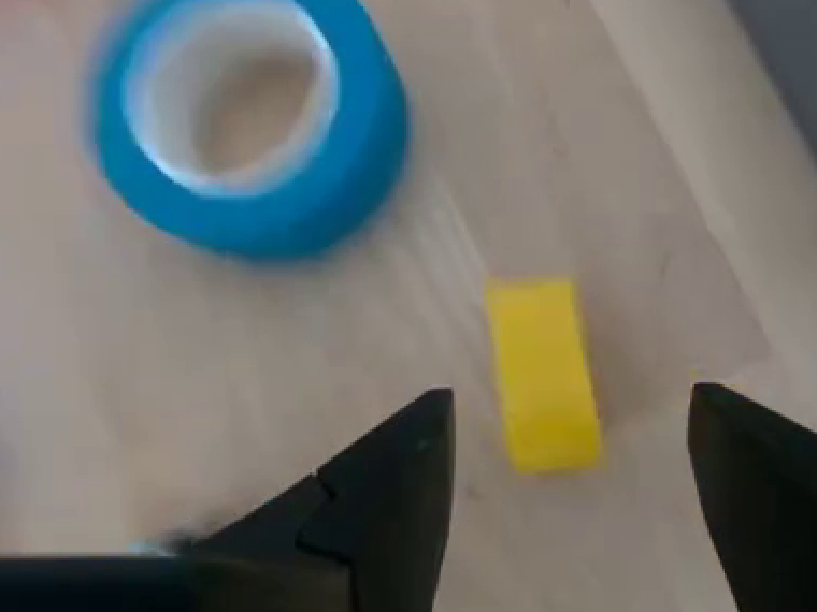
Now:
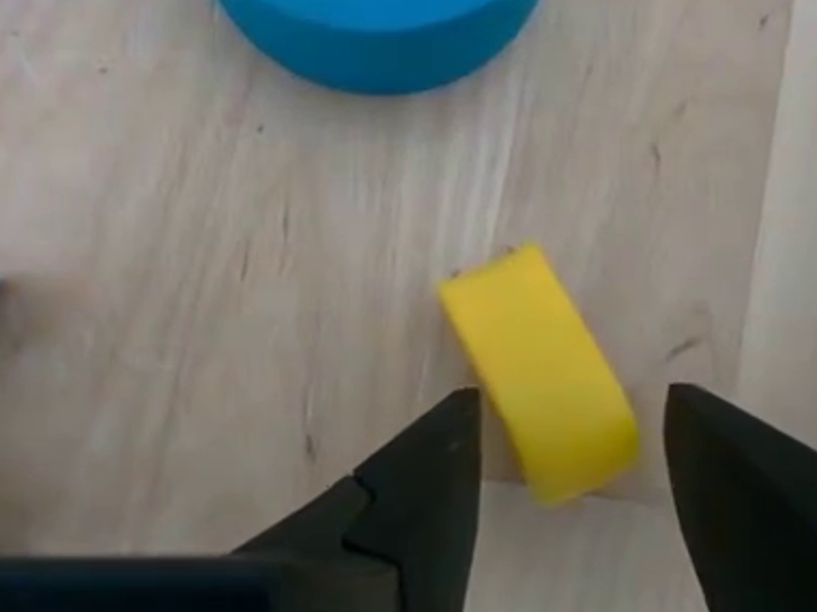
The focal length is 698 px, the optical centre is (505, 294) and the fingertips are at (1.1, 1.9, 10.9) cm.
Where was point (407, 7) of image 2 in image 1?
[328, 175]
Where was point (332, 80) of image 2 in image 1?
[315, 247]
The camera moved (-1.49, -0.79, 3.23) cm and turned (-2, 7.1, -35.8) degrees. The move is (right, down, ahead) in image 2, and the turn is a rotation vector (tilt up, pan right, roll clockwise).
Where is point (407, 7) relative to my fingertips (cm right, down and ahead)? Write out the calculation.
In image 1: (328, 175)
Lens distortion: small
Without the rotation = (328, 175) rotated by (2, -7.1, 35.8) degrees = (353, 36)
Parallax in x = 353 - 407 = -54 px
Pixels from centre = 353 - 505 = -152 px
Depth = (focal length · move right - pixels from centre · move ahead) / parallax = (698 · (-1.49) - (-152) · 3.23) / (-54) = (-1040.02 - (-490.96)) / (-54) = -549.06 / (-54) = 10.2 cm
Right of the camera = (x - centre x) · depth / focal length = (407 - 505) · 10.2 / 698 = -1.4 cm
Down from the camera = (y - centre y) · depth / focal length = (7 - 294) · 10.2 / 698 = -4.2 cm
Offset = (right, down, depth) - fingertips = (-1.4, -4.2, 10.2) - (1.1, 1.9, 10.9) = (-2.5, -6.1, -0.7) cm
Between the fingers? no
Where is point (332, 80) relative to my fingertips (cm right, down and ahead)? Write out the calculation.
In image 1: (315, 247)
Lens distortion: small
Without the rotation = (315, 247) rotated by (2, -7.1, 35.8) degrees = (298, 88)
Parallax in x = 298 - 332 = -34 px
Pixels from centre = 298 - 505 = -207 px
Depth = (focal length · move right - pixels from centre · move ahead) / parallax = (698 · (-1.49) - (-207) · 3.23) / (-34) = (-1040.02 - (-668.61)) / (-34) = -371.41 / (-34) = 10.9 cm
Right of the camera = (x - centre x) · depth / focal length = (332 - 505) · 10.9 / 698 = -2.7 cm
Down from the camera = (y - centre y) · depth / focal length = (80 - 294) · 10.9 / 698 = -3.3 cm
Offset = (right, down, depth) - fingertips = (-2.7, -3.3, 10.9) - (1.1, 1.9, 10.9) = (-3.8, -5.2, 0.0) cm
Between the fingers? no
